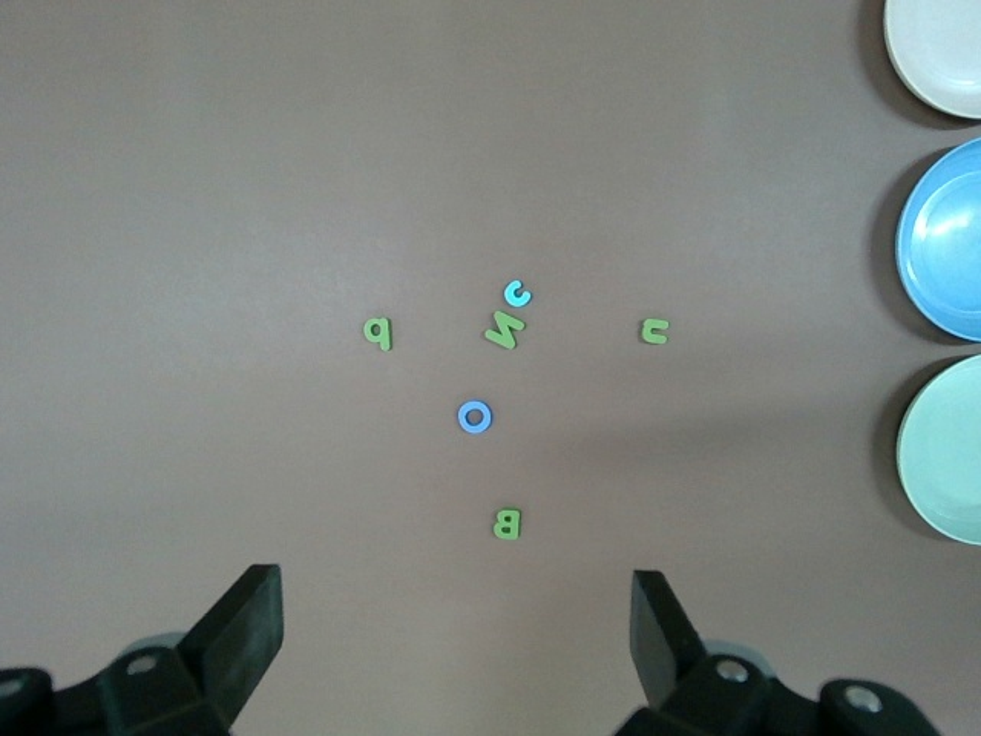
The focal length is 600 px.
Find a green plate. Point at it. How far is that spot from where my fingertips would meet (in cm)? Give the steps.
Where the fingertips would meet: pixel (458, 599), depth ≈ 16.4 cm
Green plate: pixel (949, 448), depth ≈ 61.0 cm
Ahead = object depth − fingertip depth = 61.0 − 16.4 = 44.6 cm
Right of the fingertips ≈ 48.1 cm
Down from the fingertips ≈ 1.4 cm
Total distance = √(ahead² + right² + down²) = √(44.6² + 48.1² + 1.4²) = 65.6 cm
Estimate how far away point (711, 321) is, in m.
0.603
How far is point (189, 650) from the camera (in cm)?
11.4
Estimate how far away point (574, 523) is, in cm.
62.2
